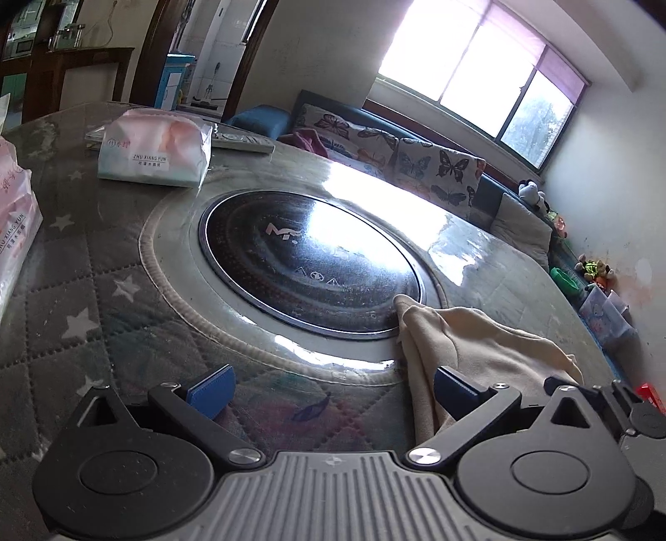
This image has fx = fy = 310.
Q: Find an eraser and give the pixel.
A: No eraser in view, so I can't say.
Q: Is point (370,423) farther from the camera than the cream garment, or is it the other way around?
A: When point (370,423) and the cream garment are compared by camera distance, the farther is the cream garment.
Q: Do you have the table in sight?
A: Yes.
Q: How far from the camera would you say the black cooktop disc at (308,261) is (cm)?
A: From where the picture was taken, the black cooktop disc at (308,261) is about 28.1 cm away.
Q: From where this photo was taken, how far away is point (479,393) (cm)?
A: In camera coordinates, point (479,393) has a depth of 9.8 cm.
